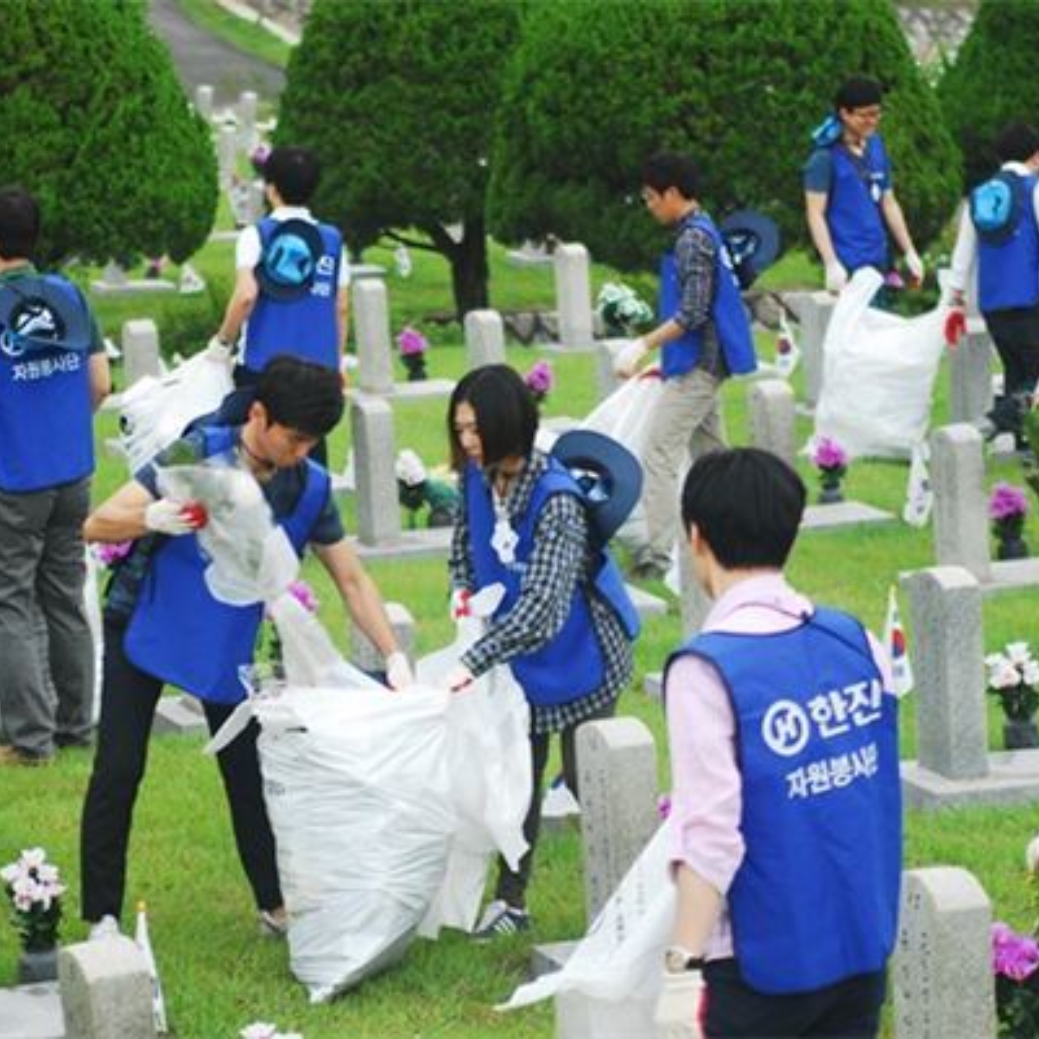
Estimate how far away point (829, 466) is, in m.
15.98
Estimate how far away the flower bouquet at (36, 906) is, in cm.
929.7
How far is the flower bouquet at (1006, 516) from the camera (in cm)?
1450.0
